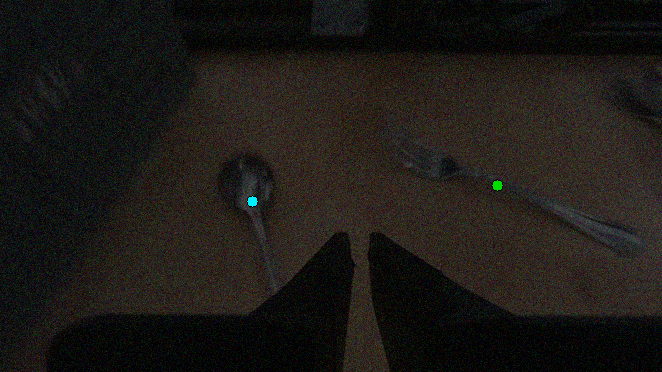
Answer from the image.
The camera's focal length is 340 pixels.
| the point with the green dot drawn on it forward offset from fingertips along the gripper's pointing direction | 13.1 centimetres. |
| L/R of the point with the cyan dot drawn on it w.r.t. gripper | Left. |
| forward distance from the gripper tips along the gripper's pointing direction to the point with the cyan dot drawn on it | 12.1 centimetres. |
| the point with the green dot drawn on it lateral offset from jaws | 10.7 centimetres right. |
